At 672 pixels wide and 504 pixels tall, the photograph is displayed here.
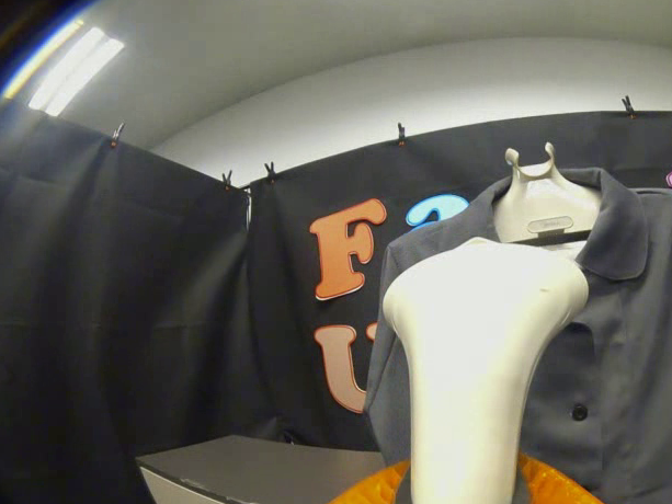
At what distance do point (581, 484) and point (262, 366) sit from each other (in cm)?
118.4

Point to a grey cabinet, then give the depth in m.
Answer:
(232, 487), 0.443 m

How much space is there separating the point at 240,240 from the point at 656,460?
4.682 feet

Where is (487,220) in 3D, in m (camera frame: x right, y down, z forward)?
(0.152, -0.040, 0.346)

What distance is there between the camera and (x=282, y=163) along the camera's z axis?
153.0cm

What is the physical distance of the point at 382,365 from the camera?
0.35m

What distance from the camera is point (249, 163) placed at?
2.08m

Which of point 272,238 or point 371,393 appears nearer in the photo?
point 371,393

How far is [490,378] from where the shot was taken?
10.3 centimetres

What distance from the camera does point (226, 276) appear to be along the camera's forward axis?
1.28m

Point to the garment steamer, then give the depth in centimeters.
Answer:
(468, 393), 10.2 centimeters

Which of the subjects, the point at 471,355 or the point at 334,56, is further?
the point at 334,56

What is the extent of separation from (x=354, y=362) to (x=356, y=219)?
521 mm

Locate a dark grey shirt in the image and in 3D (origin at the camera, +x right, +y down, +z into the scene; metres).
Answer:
(671, 361), at (0.282, 0.101, 0.194)

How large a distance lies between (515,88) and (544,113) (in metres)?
0.62

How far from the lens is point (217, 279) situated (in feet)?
4.07

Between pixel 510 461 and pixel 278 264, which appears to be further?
pixel 278 264

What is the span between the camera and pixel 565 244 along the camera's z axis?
0.30 meters

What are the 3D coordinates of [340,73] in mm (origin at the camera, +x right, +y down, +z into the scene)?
(-83, -1288, 2038)

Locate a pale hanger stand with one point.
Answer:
[545,202]

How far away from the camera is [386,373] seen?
34.3cm
